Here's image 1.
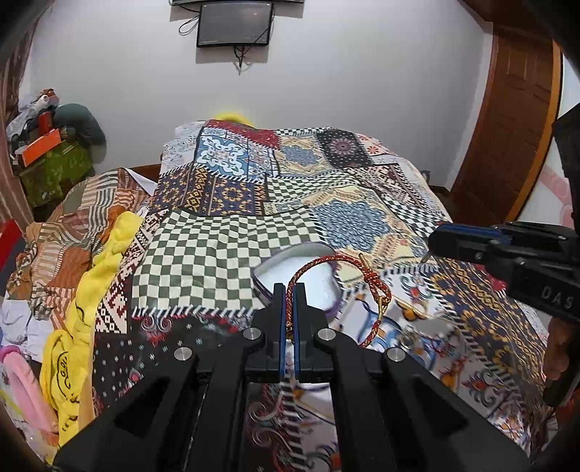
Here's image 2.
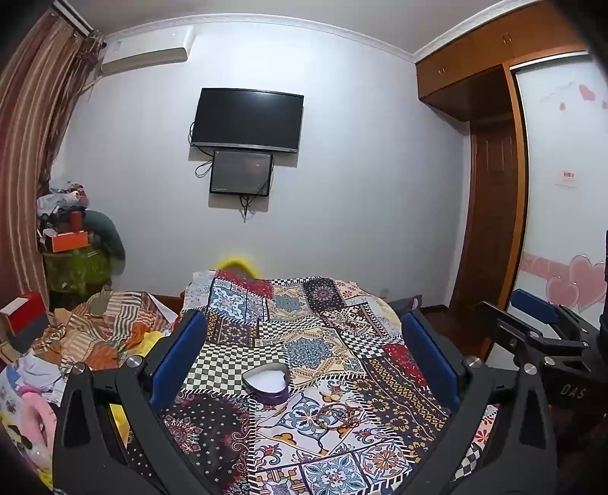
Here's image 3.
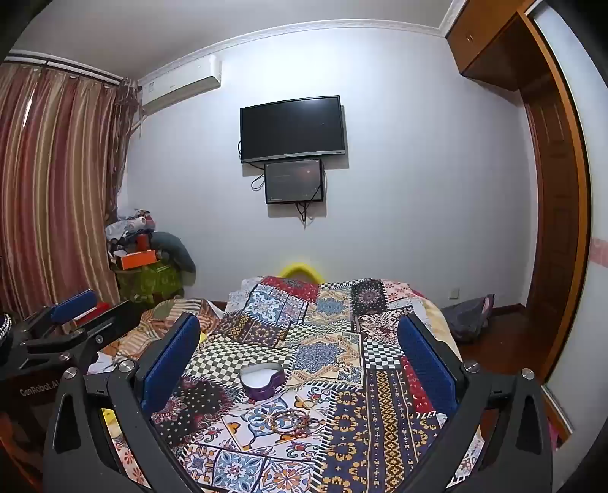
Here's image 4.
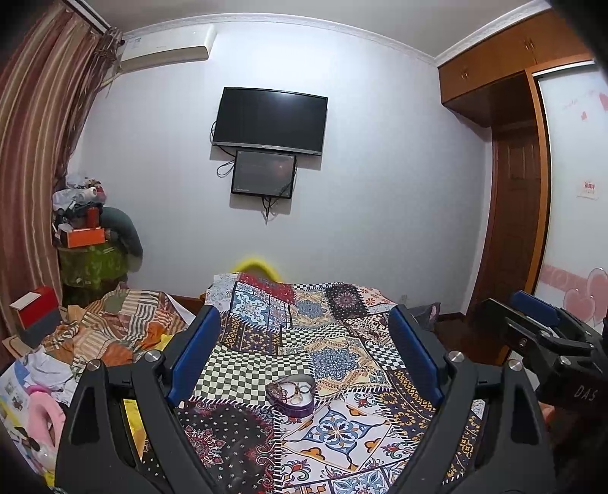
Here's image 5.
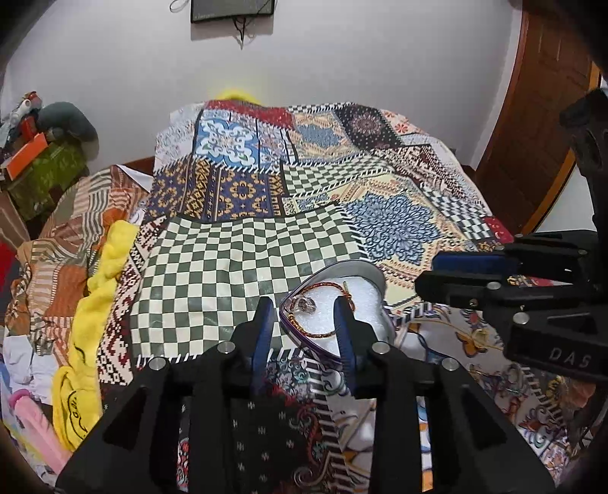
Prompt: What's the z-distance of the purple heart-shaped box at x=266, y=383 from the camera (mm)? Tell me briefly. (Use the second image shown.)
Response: Maybe 397 mm.

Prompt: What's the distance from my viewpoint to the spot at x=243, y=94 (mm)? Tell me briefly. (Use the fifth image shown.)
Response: Somewhere near 1025 mm.

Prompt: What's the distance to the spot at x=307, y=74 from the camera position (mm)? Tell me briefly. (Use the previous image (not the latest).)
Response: About 1372 mm from the camera.

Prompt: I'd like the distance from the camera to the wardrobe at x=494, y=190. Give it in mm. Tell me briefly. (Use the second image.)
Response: Around 1501 mm.

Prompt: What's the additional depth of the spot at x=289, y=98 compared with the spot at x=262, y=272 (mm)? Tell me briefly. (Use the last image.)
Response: Looks like 858 mm.

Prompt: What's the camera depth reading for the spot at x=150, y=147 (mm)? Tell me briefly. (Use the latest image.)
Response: About 1068 mm.

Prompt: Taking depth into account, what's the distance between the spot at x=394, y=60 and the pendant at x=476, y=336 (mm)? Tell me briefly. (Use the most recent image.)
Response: Just about 1473 mm.

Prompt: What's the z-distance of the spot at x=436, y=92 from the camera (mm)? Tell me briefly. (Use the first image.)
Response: 1189 mm, roughly.

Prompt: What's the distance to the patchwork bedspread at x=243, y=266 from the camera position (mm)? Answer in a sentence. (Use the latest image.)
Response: Its depth is about 243 mm.

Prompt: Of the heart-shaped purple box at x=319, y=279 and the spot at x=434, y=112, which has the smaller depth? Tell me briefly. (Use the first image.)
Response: Going with the heart-shaped purple box at x=319, y=279.

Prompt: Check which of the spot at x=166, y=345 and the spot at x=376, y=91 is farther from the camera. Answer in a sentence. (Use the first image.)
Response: The spot at x=376, y=91 lies farther out.

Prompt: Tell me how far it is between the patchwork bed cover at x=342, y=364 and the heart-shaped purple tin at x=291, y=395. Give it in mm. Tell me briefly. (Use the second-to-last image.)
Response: Just about 171 mm.

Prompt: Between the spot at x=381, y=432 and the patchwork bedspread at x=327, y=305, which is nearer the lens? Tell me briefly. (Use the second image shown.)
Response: The spot at x=381, y=432.

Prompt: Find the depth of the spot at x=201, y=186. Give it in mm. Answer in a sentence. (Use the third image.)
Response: The camera is 1699 mm from the spot at x=201, y=186.

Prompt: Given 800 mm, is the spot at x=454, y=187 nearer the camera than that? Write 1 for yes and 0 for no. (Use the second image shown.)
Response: 0

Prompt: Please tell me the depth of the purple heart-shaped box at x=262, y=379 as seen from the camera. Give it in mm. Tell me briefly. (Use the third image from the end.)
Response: Depth: 433 mm.

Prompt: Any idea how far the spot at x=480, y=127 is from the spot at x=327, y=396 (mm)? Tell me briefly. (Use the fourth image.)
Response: Best guess: 2610 mm.

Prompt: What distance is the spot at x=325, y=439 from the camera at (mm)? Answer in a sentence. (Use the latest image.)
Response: The depth is 134 mm.

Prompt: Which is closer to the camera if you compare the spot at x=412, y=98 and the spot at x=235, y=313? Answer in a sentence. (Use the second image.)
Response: The spot at x=235, y=313 is closer to the camera.

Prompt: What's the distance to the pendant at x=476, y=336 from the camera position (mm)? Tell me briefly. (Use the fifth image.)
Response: Estimated at 166 mm.

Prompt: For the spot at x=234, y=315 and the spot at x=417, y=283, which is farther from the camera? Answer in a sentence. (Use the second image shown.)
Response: The more distant is the spot at x=417, y=283.

